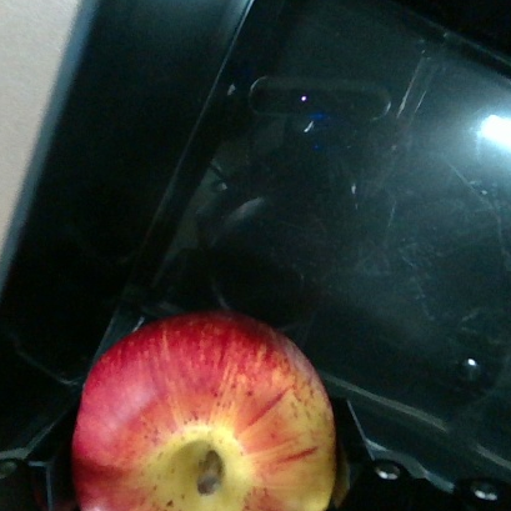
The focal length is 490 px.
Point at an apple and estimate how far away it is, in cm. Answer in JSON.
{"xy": [203, 446], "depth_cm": 11.7}
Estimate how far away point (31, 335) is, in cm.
15.5
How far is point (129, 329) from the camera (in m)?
0.232
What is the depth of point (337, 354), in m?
0.218
